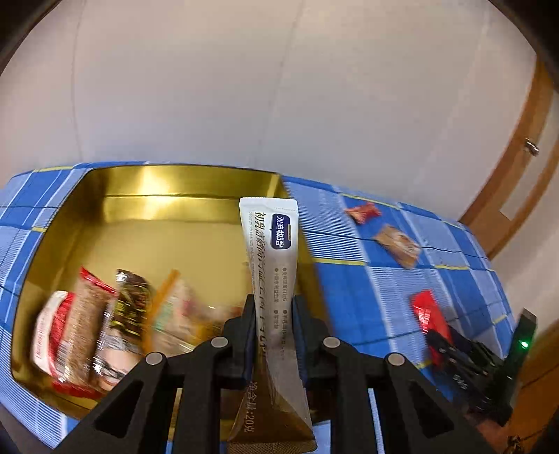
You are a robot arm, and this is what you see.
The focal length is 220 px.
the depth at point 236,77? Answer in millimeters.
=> 259
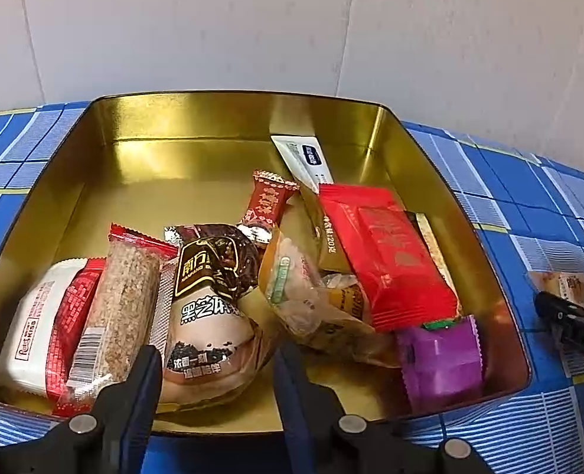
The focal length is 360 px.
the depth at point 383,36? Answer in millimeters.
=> 390
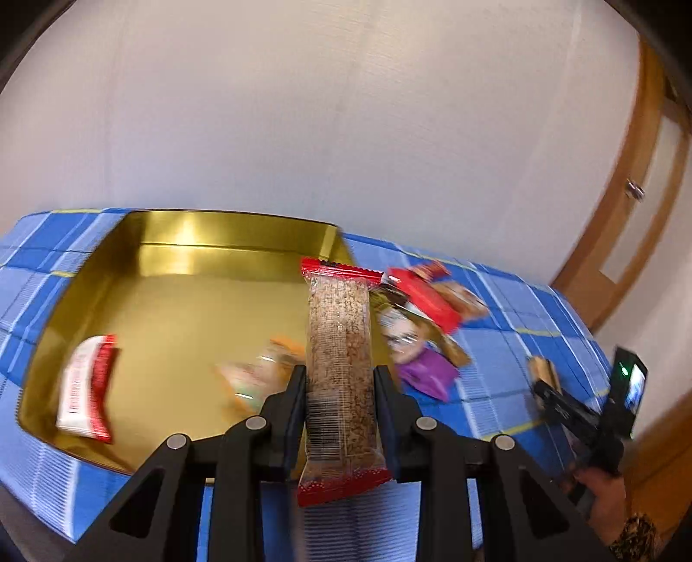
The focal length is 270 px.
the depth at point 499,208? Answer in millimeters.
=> 464
